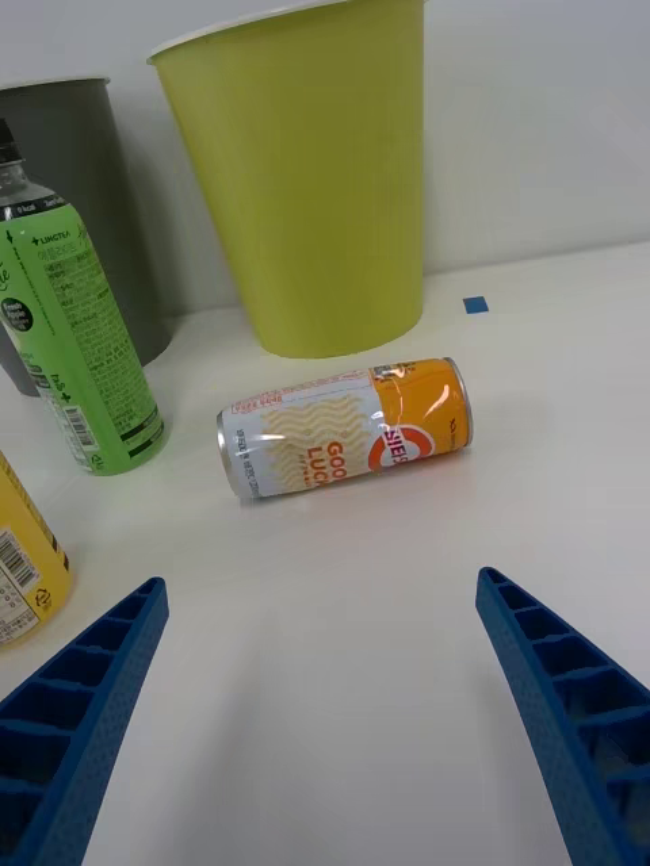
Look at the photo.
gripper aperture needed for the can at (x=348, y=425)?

56 millimetres

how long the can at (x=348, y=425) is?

131 millimetres

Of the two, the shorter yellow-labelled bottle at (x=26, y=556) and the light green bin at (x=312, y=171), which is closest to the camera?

the shorter yellow-labelled bottle

